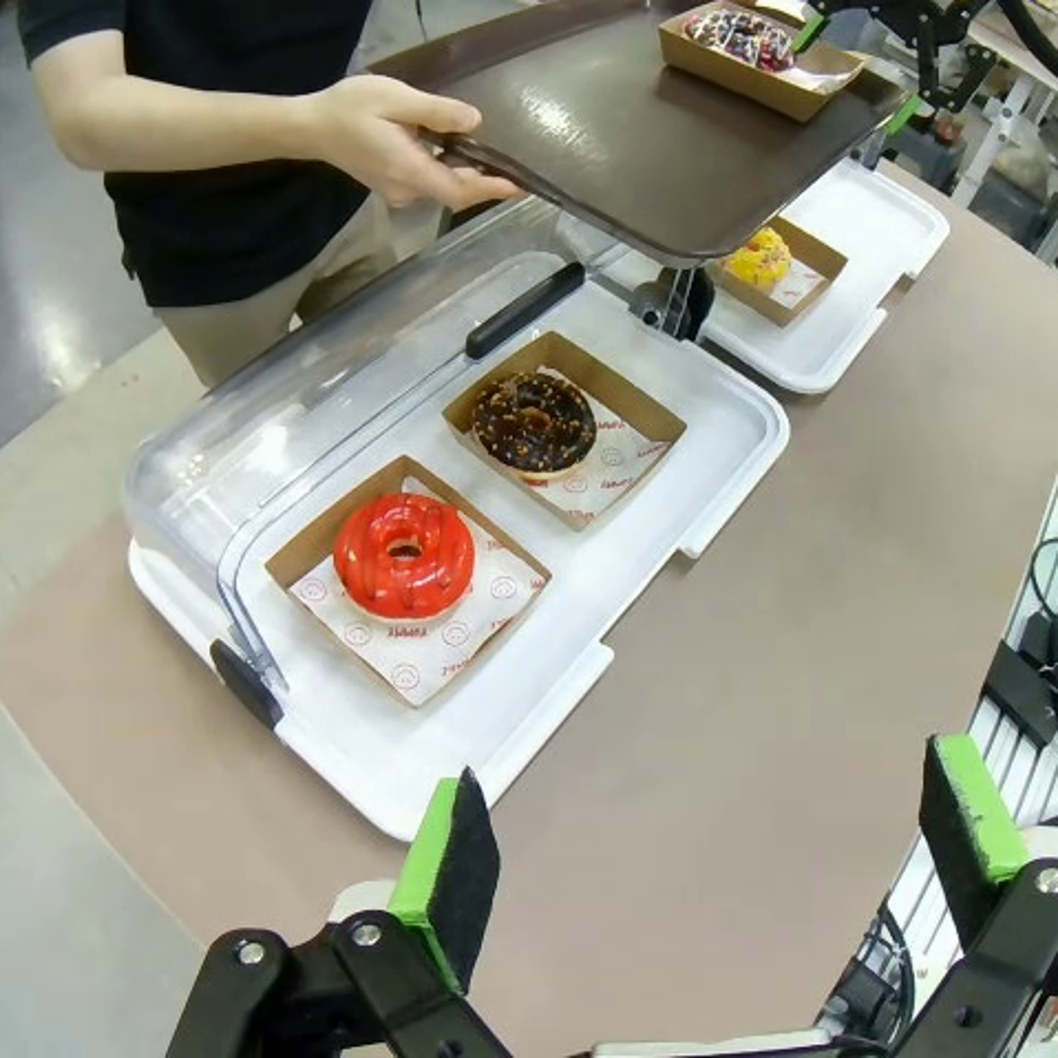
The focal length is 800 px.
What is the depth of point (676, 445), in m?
0.63
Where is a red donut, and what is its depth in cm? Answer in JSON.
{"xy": [405, 555], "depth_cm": 51.2}
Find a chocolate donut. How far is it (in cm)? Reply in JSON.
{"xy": [533, 418], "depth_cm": 59.5}
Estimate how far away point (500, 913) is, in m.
0.44
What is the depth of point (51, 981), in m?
0.96
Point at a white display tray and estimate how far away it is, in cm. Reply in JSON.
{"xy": [381, 749], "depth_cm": 45.9}
